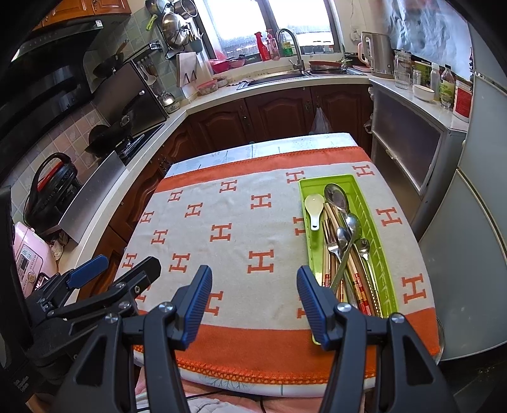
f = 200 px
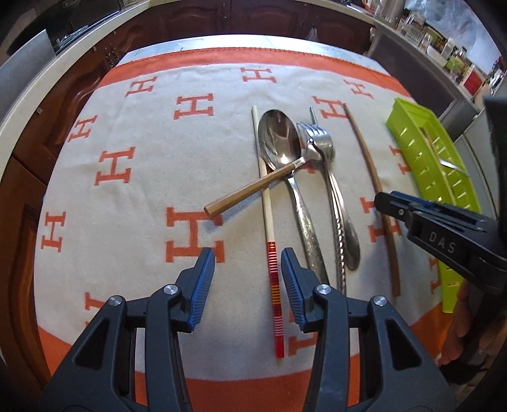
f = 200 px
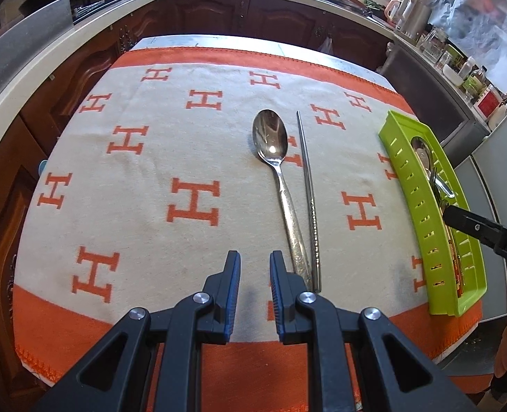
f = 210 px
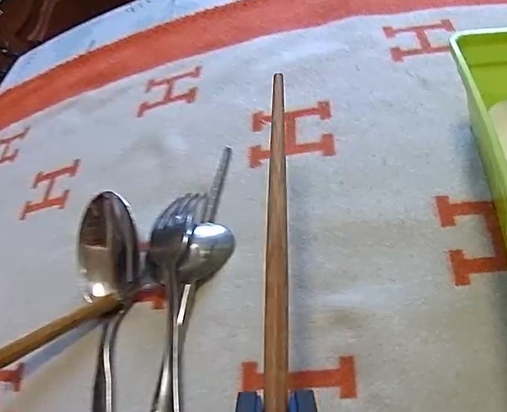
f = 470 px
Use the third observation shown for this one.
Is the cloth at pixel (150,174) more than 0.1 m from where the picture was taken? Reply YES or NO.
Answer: YES.
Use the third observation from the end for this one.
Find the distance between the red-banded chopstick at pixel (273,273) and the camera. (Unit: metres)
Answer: 0.134 m.
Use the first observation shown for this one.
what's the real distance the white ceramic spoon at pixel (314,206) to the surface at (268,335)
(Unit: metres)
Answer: 0.246 m.
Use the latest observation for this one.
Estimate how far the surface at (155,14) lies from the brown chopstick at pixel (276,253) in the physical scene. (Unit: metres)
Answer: 0.372 m.
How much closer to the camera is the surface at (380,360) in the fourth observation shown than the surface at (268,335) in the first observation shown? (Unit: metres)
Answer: 0.088 m.
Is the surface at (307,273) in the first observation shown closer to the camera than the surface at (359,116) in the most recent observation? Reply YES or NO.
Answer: YES.
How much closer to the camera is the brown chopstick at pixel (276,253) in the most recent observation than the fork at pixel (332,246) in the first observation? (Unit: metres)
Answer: 0.150 m.
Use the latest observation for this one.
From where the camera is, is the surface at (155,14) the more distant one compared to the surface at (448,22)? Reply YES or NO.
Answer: YES.
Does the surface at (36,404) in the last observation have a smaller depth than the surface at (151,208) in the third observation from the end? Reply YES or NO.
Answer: NO.
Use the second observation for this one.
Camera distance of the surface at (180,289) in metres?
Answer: 0.077 m.
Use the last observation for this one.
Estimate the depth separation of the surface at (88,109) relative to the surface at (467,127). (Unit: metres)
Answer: 0.142 m.
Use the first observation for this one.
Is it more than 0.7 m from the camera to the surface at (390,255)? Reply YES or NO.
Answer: NO.
